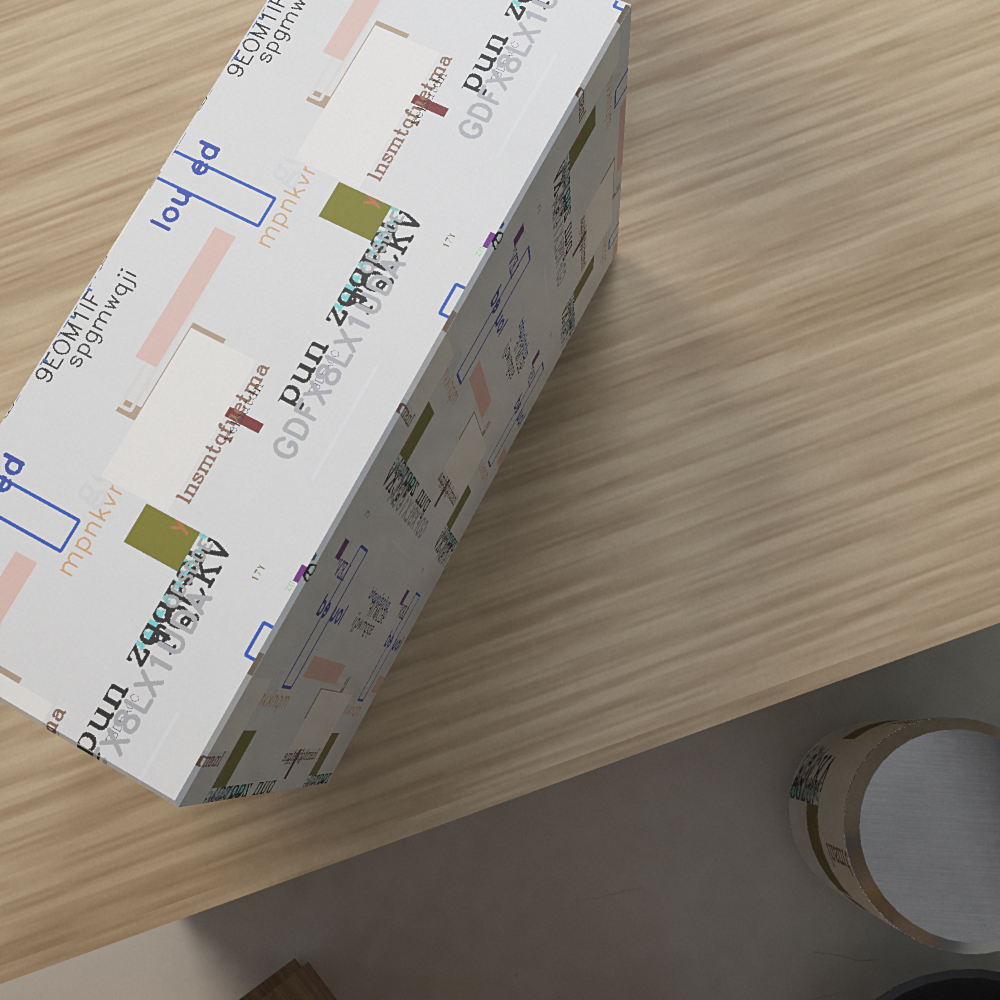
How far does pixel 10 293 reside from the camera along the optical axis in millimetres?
303

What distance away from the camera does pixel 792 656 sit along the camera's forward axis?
0.868ft

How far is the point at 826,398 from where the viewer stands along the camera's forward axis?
27.8cm

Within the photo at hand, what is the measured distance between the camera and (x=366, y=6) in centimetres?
19.6

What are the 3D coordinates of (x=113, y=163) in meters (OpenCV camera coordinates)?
(-0.110, -0.096, 0.309)

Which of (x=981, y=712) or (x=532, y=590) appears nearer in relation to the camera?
(x=532, y=590)

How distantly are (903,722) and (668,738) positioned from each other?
0.506ft

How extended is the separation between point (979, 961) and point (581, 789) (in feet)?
0.570

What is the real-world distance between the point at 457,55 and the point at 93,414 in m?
0.089

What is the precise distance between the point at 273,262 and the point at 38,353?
0.141 meters

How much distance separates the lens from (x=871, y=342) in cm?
28.0

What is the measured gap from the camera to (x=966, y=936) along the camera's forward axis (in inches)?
13.52

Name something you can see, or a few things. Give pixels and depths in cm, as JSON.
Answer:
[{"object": "can", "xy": [908, 825], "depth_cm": 35.2}]

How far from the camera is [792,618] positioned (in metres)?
0.267

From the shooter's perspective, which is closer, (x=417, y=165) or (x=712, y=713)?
(x=417, y=165)

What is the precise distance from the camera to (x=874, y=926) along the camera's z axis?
1.469ft

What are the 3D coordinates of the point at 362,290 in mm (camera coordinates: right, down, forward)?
(-23, -36, 184)

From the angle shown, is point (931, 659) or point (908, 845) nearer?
point (908, 845)
